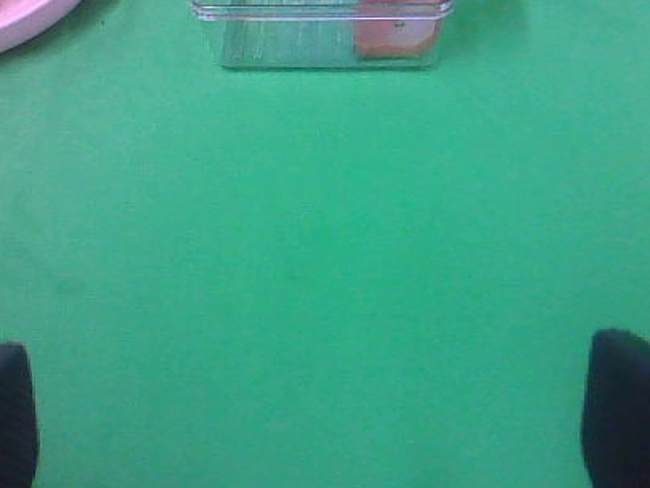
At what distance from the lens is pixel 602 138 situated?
0.393 m

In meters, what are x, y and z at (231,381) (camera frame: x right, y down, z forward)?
(-0.039, 0.058, 0.344)

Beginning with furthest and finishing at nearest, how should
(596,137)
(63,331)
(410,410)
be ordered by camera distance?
(596,137) > (63,331) > (410,410)

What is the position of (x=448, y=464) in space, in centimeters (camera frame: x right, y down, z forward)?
(4.8, 8.5, 32.2)

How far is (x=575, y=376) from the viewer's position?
0.336 metres

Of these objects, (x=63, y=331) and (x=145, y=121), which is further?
(x=145, y=121)

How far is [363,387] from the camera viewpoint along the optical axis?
0.339 meters

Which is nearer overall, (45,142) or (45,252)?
(45,252)

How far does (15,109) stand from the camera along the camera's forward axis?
16.78 inches

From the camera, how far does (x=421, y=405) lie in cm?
33.4

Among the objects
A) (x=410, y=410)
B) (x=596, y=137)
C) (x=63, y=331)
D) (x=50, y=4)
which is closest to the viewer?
(x=410, y=410)

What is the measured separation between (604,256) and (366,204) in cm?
10.8

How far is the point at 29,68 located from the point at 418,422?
0.286 m

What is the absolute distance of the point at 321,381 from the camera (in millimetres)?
341

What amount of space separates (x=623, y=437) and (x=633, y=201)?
28.5 centimetres

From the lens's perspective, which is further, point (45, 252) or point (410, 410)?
point (45, 252)

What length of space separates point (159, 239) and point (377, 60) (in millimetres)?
148

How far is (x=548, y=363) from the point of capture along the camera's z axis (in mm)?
339

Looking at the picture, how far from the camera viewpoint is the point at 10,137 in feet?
1.369

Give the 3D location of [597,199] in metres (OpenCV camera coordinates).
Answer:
(0.126, -0.021, 0.376)

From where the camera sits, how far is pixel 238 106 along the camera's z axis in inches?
16.45

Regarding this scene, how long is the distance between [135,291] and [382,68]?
0.570ft

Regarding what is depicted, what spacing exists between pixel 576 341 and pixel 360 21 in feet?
0.588
